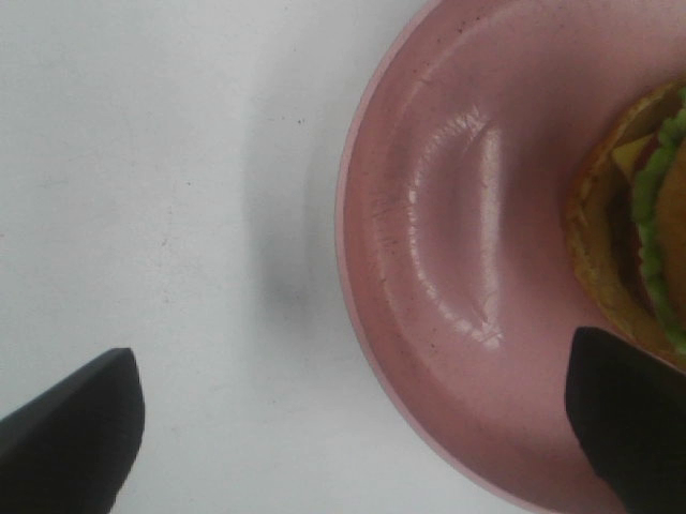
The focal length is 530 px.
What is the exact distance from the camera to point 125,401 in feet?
0.38

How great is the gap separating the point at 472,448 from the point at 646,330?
7.9cm

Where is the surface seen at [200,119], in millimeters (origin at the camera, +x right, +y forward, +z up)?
(-52, 197, 43)

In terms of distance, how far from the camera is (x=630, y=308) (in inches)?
6.53

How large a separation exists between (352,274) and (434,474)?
8.4cm

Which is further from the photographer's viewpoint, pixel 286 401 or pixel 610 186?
pixel 286 401

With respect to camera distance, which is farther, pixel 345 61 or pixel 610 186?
pixel 345 61

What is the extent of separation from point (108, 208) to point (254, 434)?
9.9 cm

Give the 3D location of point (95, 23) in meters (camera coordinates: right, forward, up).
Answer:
(-0.089, 0.194, 0.077)

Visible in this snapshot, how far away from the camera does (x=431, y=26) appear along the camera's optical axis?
193 millimetres

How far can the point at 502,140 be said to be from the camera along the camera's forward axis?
204mm

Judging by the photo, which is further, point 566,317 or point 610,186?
point 566,317

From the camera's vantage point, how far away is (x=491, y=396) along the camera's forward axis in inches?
8.11

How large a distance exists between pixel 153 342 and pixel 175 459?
44 millimetres

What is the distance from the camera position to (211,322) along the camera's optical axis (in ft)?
0.65

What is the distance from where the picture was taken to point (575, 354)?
115 millimetres

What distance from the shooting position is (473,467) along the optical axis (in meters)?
0.20

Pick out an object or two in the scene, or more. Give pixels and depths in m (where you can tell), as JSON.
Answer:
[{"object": "plate", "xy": [461, 268], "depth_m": 0.204}, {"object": "burger", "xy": [631, 215]}]
